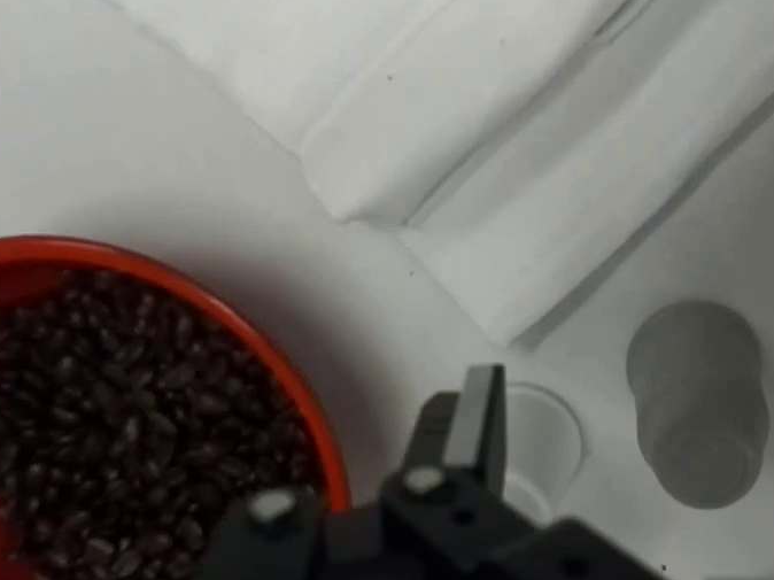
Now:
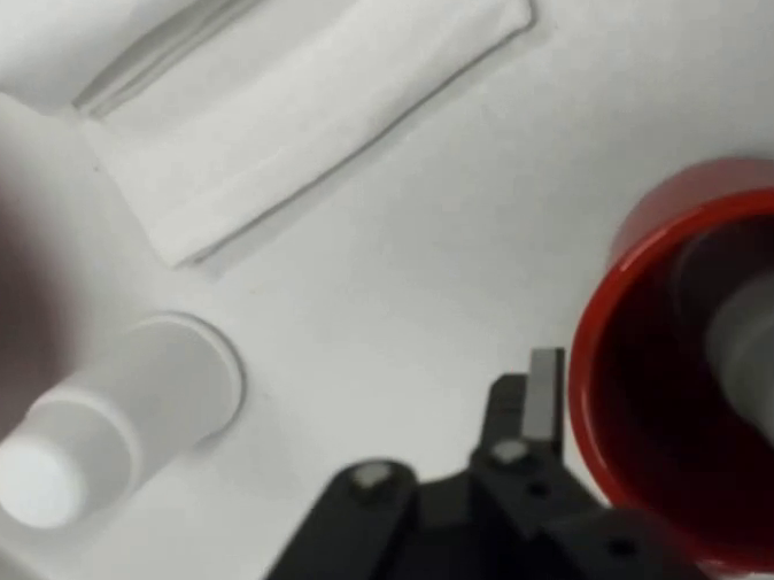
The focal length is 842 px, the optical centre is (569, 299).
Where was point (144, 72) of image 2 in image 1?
[462, 176]
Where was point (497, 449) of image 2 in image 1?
on the gripper
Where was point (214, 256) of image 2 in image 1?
[531, 331]
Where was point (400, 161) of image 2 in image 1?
[700, 208]
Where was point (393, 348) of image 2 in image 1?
hidden
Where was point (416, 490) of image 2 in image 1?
on the gripper
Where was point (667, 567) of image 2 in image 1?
on the gripper
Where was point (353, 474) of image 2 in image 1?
on the gripper
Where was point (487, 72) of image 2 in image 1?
out of view
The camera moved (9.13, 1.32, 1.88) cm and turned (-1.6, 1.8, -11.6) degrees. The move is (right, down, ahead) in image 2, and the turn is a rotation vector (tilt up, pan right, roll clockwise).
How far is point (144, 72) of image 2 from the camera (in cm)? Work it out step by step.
Same point in image 1: (462, 176)
Lens distortion: small
Corrected for the turn = (462, 176) rotated by (1.6, -1.8, 11.6) degrees = (464, 130)
Shift in x = 464 - 144 = 320 px
Pixels from centre = 464 - 569 = -105 px
Depth = (focal length × move right - pixels from centre × move ahead) / shift = (842 × 9.13 - (-105) × 1.88) / 320 = (7687.46 - (-197.4)) / 320 = 7884.86 / 320 = 24.6 cm
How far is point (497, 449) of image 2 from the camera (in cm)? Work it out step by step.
Same point in image 1: it moves with the camera, so can't triangulate
Depth by eye ≈ 12.3 cm
